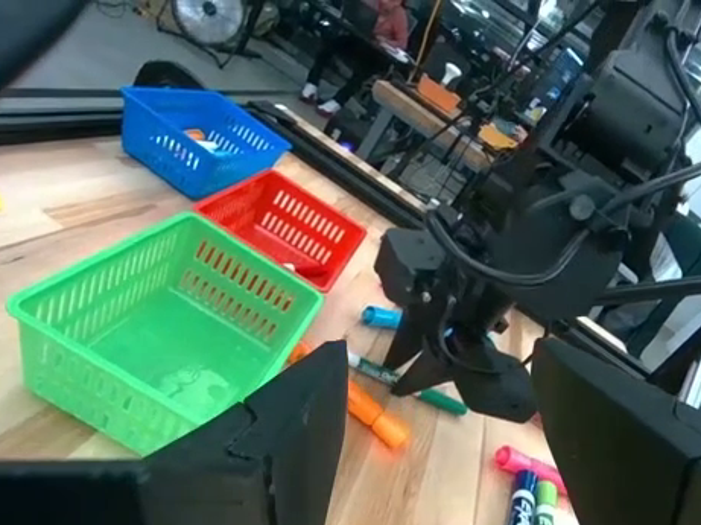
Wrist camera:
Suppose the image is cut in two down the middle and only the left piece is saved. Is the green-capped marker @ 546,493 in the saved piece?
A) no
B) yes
A
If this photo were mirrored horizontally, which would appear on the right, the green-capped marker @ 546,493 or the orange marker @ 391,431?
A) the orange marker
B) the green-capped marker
A
